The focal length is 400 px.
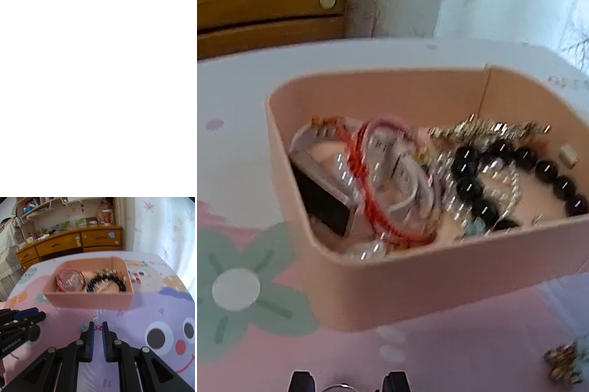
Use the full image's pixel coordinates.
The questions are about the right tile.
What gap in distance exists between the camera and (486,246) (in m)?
0.142

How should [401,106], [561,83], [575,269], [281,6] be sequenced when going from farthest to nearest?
[281,6] > [561,83] > [401,106] > [575,269]

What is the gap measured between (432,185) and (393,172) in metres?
0.021

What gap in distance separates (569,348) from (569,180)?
4.39 inches

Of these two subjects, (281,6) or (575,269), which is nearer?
(575,269)

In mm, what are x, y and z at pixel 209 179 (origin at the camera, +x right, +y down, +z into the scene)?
(-100, -12, 205)

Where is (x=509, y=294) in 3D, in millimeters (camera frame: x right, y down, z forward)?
(56, 44, 182)

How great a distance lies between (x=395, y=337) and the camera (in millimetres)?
155

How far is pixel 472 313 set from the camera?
17.0 centimetres

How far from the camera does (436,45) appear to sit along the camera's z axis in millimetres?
398

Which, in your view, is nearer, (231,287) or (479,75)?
(231,287)

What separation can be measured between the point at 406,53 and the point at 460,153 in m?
0.176

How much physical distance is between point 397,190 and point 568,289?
0.101 m

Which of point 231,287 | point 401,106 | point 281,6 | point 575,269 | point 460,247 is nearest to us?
point 460,247

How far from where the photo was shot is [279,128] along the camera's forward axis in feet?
0.611

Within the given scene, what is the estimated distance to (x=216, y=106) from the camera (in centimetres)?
26.0

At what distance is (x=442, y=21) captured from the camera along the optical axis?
522 mm

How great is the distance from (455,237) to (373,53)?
225mm

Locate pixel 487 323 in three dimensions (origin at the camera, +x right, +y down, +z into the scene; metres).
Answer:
(0.043, 0.054, 0.168)

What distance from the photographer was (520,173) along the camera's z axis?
0.249 metres

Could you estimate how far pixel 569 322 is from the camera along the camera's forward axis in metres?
0.176

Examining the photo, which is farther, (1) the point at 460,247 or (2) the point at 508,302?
(2) the point at 508,302

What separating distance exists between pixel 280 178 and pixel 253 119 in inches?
3.80
